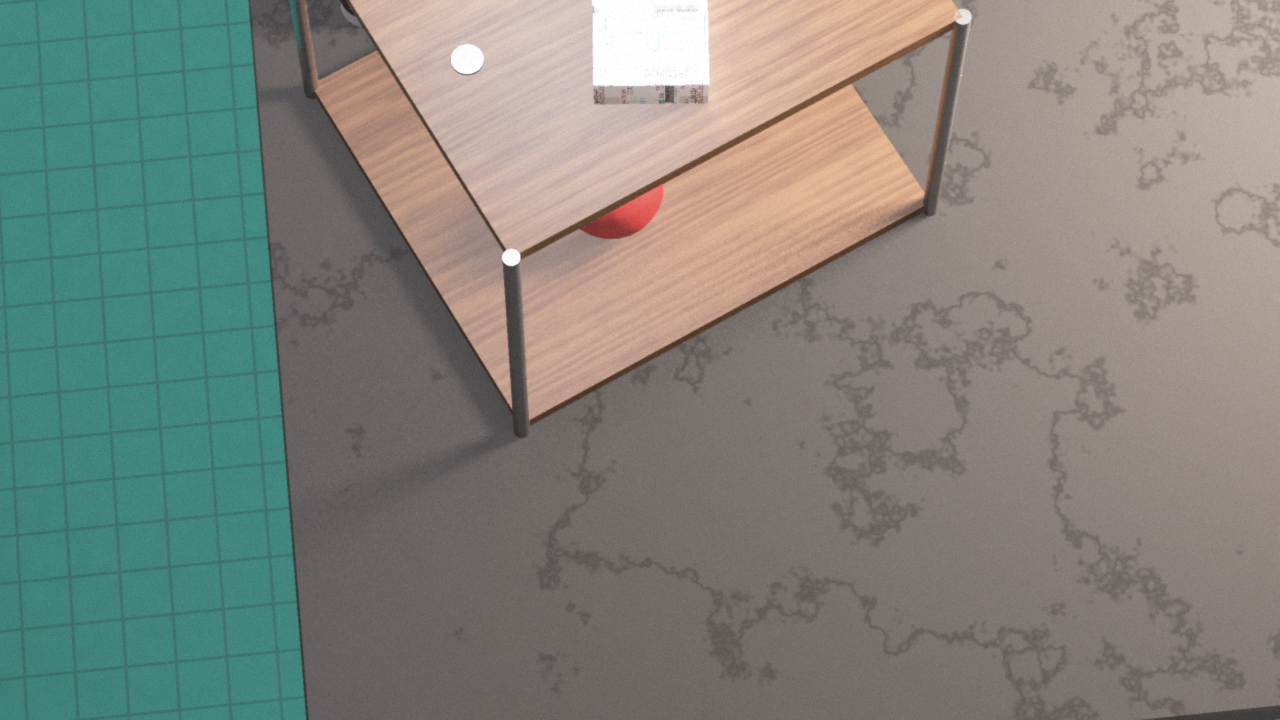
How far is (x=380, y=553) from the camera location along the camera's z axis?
287.4cm

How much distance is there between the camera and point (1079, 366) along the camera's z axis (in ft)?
9.618

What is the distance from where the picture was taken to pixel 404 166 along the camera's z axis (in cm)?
297.6

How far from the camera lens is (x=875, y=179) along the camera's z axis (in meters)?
2.974

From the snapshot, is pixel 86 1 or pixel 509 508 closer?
pixel 509 508

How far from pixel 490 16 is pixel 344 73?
33.7 centimetres

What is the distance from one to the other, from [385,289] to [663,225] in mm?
209

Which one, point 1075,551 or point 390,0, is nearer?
point 390,0

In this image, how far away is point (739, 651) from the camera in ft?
9.343

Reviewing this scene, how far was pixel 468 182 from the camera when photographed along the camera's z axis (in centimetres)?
264.4

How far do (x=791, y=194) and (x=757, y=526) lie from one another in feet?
0.843

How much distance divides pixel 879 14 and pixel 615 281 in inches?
13.87

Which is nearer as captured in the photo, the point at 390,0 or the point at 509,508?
the point at 390,0

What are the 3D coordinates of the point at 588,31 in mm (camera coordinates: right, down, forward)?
(-34, -219, 2686)

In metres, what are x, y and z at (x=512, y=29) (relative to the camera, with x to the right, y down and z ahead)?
(-0.085, -0.220, 2.686)

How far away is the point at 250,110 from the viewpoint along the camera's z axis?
3.989m

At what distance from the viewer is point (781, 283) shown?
2943 mm
